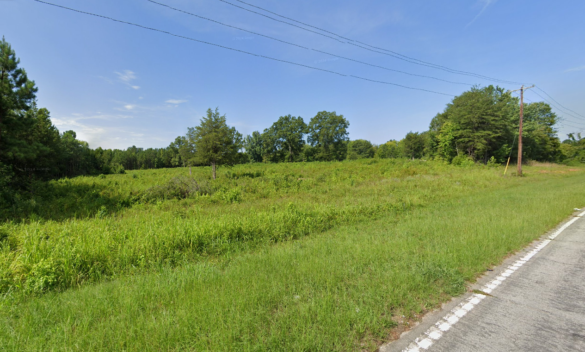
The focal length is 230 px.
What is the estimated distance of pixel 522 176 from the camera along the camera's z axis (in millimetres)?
24688

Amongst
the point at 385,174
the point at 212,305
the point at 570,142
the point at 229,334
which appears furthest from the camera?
the point at 570,142

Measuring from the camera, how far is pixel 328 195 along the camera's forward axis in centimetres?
1375

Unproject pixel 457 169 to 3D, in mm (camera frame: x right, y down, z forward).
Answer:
(20812, -845, 29578)

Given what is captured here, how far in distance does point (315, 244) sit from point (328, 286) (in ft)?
6.58

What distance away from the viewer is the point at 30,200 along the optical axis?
1115cm

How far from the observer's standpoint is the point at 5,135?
41.2 ft

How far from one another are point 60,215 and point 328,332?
11894 mm

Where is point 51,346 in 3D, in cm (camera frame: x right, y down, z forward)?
(-245, 173, 239)

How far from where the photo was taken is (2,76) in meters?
12.8

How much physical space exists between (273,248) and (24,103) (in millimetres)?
18288

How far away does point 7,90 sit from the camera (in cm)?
1225

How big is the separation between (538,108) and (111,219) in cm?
7553

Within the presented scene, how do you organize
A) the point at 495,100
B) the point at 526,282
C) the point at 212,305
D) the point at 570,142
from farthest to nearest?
1. the point at 570,142
2. the point at 495,100
3. the point at 526,282
4. the point at 212,305

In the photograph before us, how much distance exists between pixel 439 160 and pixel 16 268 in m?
50.3

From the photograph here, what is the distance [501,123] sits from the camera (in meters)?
37.2

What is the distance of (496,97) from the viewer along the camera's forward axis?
44750mm

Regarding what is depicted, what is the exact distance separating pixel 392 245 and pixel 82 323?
5.32m

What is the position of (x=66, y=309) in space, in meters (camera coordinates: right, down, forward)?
(-2.96, 1.75, 3.08)

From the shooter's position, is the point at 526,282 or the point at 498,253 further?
the point at 498,253

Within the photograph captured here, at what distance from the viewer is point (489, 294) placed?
11.2 ft

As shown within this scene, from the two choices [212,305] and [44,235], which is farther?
[44,235]
